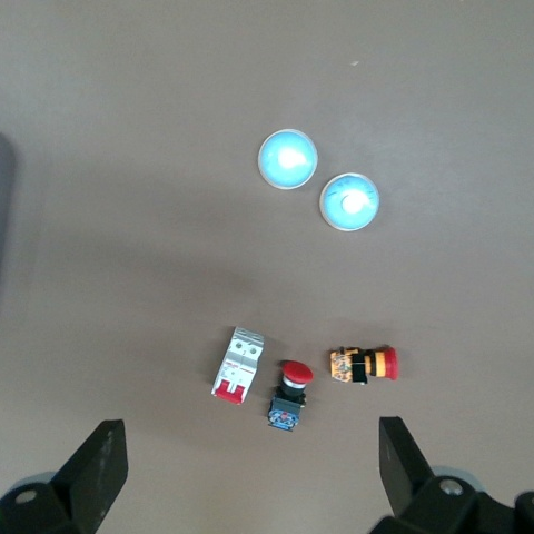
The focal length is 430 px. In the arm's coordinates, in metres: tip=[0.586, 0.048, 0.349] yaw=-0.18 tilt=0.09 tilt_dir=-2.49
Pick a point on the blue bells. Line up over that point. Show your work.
Blue bells: at (287, 159)
Going straight down, the gripper lands at: (287, 264)
Error right in the image ≈ 0.003 m
Error up in the image ≈ 0.117 m
Image right, in the arm's axes = (cos(yaw), sin(yaw)) = (cos(-0.18), sin(-0.18)) = (0.984, -0.179)
Image up, in the arm's axes = (-sin(yaw), cos(yaw)) = (0.179, 0.984)
Move = error right × image right + error up × image up = 0.003 × (0.984, -0.179) + 0.117 × (0.179, 0.984) = (0.024, 0.115) m
Goal = tip + move = (0.586, 0.048) + (0.024, 0.115) = (0.610, 0.163) m
Length of the move = √(0.024² + 0.115²) = 0.117 m
Lined up before the move (within 0.02 m)? 0.117 ≥ 0.02, so no
